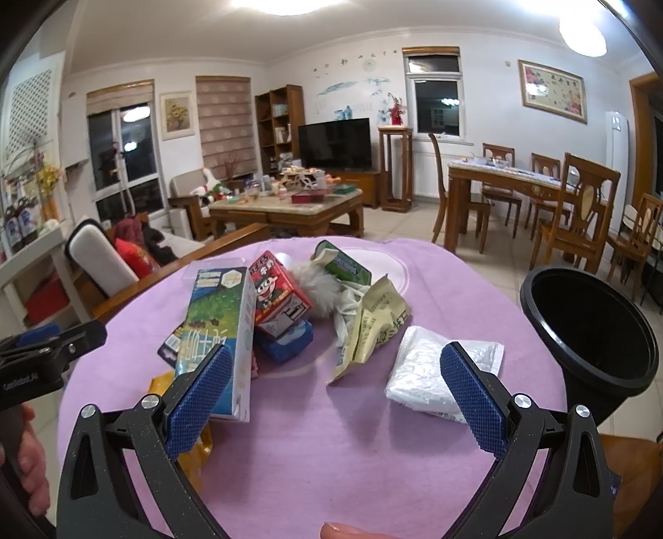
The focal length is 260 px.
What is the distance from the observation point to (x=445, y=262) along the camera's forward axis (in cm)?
34.7

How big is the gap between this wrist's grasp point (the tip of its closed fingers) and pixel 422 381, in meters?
0.073

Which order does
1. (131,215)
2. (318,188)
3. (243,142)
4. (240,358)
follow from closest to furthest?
(240,358)
(131,215)
(318,188)
(243,142)

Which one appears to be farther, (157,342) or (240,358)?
(157,342)

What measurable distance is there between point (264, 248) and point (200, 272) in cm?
27.8

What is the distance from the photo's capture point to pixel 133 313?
26.3cm

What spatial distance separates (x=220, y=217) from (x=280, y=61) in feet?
10.752

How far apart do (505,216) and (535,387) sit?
11.203 ft

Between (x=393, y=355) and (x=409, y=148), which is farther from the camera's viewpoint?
(x=409, y=148)

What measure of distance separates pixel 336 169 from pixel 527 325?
352.6 cm

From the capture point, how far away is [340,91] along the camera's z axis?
3.098 meters

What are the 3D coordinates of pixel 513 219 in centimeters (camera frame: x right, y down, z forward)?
(228.8, -74.5, 261.5)

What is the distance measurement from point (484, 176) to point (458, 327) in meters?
1.702

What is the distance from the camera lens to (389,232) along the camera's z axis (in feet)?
8.052

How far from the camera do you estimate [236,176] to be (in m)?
3.656

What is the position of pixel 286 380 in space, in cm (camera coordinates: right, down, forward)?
(-3.8, 8.5, 19.8)

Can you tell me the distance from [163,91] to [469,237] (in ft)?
13.720

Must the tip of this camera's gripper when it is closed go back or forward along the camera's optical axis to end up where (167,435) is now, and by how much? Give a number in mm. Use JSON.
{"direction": "back", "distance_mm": 76}

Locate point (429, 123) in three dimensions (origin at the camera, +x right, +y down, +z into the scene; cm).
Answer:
(130.4, -209.3, 285.2)

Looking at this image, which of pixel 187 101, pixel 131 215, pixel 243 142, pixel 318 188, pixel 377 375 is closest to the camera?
pixel 377 375

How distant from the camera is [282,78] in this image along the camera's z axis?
3344 millimetres

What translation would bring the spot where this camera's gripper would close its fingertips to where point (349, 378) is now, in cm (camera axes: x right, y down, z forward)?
(1.2, 4.5, 6.7)

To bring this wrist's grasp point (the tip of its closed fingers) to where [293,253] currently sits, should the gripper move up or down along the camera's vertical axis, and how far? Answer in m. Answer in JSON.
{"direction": "up", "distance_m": 0.075}

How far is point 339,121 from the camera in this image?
10.050ft

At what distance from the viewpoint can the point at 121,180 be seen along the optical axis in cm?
215.1

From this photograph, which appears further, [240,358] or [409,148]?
[409,148]

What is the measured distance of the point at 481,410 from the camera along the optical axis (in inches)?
2.71
